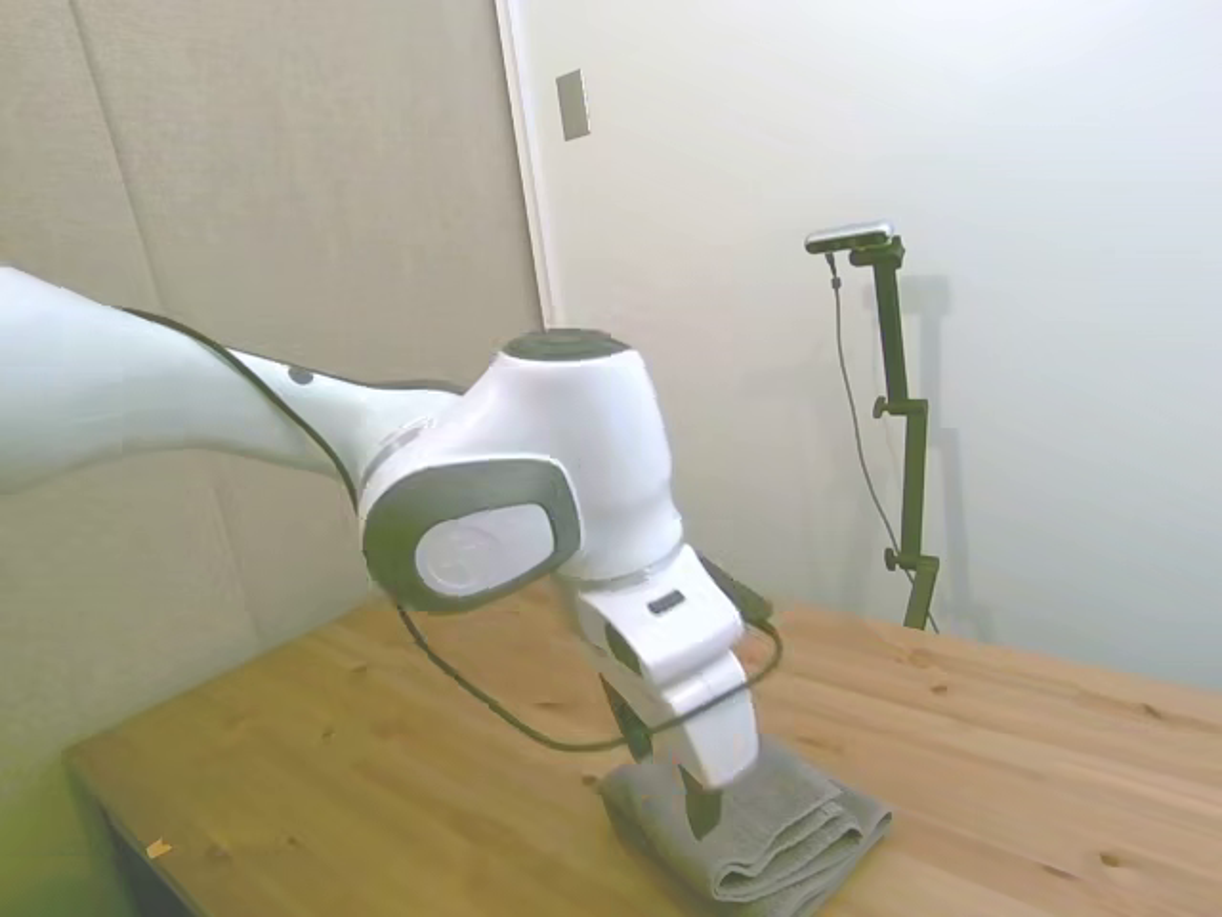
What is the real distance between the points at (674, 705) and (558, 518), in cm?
12.5
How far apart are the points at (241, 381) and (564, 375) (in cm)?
19.0
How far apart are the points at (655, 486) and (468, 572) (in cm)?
11.7
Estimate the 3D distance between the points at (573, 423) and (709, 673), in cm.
16.0
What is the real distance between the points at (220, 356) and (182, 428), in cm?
4.5
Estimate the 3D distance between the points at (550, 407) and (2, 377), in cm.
23.0
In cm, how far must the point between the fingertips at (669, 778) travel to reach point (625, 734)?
4.6
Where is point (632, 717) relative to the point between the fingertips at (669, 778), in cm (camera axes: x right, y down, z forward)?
-2.7, -3.9, 1.9
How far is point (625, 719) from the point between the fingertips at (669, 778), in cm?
5.3
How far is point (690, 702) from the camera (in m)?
0.415
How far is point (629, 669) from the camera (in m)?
0.487
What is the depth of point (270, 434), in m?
0.445
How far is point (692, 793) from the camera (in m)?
0.497
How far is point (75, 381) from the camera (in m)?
0.320
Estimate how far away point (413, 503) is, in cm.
37.3
